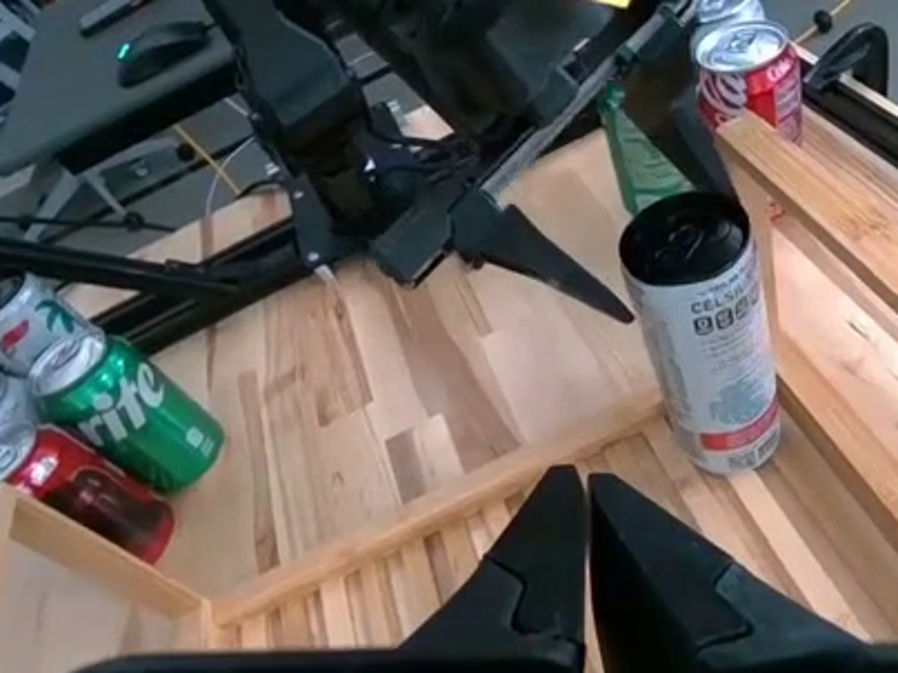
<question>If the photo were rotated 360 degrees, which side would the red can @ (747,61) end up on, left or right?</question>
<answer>Right</answer>
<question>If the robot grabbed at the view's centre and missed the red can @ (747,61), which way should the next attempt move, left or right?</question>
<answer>Right</answer>
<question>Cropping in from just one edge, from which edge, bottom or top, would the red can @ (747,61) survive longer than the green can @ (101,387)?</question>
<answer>Bottom</answer>
